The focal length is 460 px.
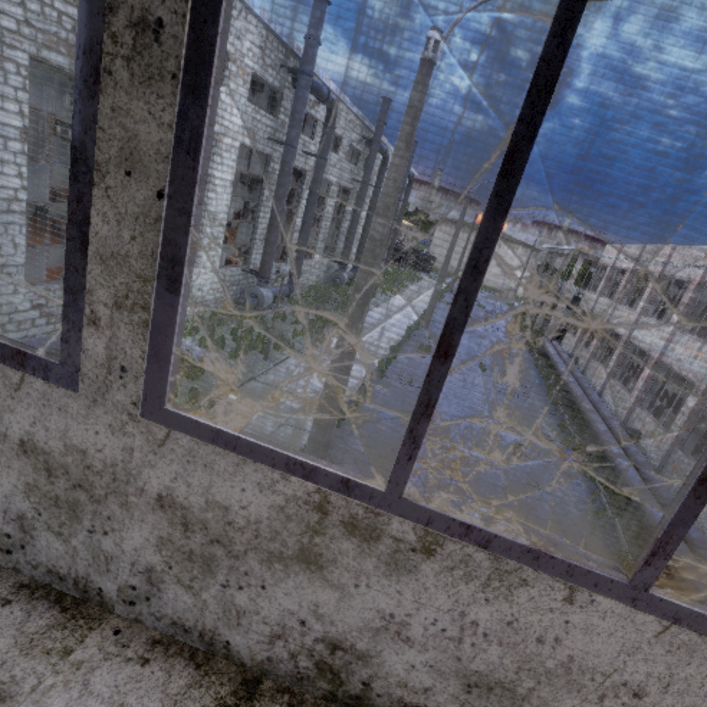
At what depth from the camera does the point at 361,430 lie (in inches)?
555

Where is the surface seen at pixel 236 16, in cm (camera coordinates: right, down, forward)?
(-381, -1121, 1693)

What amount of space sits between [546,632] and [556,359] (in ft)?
95.0

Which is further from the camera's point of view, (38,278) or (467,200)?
(467,200)

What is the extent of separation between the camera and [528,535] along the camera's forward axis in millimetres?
10974

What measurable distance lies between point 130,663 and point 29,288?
1372 centimetres

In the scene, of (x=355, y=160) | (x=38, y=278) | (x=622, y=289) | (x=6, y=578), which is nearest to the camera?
(x=6, y=578)

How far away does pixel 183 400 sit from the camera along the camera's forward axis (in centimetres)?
1298

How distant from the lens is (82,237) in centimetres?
134

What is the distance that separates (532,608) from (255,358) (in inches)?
654

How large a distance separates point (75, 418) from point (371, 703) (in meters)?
1.33

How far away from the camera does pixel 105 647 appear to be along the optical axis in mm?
1532

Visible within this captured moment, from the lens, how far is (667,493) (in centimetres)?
1258

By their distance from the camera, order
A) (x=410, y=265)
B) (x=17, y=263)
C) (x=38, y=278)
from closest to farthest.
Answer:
(x=17, y=263) → (x=38, y=278) → (x=410, y=265)

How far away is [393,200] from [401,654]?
7693 mm

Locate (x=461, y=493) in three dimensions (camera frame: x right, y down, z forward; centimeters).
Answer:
(299, 385, 1207)

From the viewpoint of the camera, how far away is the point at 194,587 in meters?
1.53

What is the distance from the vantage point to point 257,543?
1.42 meters

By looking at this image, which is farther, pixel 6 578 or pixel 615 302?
pixel 615 302

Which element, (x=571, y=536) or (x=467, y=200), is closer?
(x=571, y=536)

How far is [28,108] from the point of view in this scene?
11.3m

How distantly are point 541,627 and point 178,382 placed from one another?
544 inches

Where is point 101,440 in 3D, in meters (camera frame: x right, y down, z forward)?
(-0.77, 0.28, 1.48)
